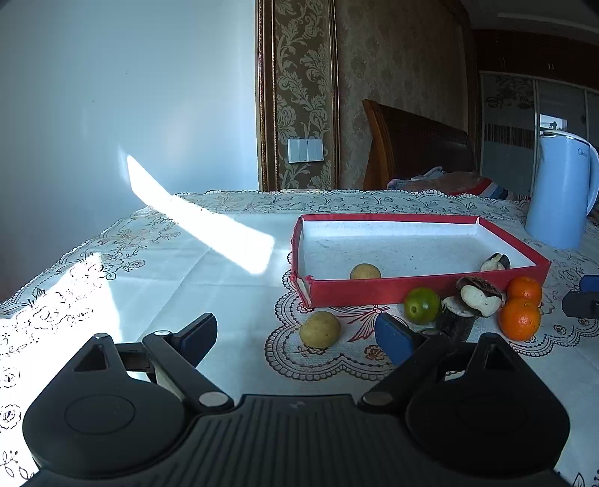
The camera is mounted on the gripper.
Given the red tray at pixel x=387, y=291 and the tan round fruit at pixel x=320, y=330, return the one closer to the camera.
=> The tan round fruit
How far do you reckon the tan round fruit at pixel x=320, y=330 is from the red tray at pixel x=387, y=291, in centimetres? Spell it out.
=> Eight centimetres
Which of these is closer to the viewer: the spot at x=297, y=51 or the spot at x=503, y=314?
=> The spot at x=503, y=314
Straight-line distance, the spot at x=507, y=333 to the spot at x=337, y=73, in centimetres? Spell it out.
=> One hundred sixteen centimetres
